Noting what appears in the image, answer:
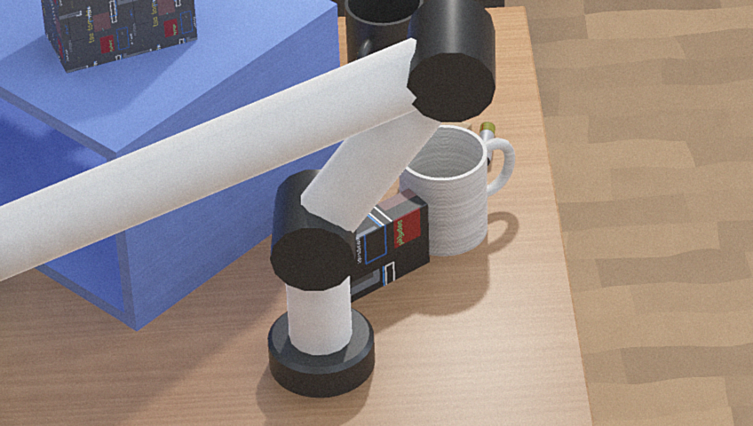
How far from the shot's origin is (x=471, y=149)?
249.5 centimetres

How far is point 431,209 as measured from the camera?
2459mm

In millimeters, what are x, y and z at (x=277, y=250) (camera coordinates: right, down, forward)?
(-79, 30, 2261)

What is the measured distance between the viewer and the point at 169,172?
214.0 cm

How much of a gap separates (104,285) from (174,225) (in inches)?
3.79

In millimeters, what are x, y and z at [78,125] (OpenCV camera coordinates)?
(-244, -72, 2332)

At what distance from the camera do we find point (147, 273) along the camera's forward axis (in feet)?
7.892

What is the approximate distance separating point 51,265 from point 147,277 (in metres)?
0.115

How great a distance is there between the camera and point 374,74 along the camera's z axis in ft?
7.065

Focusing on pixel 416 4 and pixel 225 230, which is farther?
pixel 416 4

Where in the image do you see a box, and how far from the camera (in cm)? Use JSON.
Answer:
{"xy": [390, 243], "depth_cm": 243.8}

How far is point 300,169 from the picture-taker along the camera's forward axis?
2514 millimetres

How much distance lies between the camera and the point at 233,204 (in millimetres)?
2458

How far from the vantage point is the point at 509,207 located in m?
2.540

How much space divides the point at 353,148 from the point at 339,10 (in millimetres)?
965

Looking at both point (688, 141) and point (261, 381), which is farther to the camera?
point (688, 141)

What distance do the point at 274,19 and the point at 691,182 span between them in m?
1.272
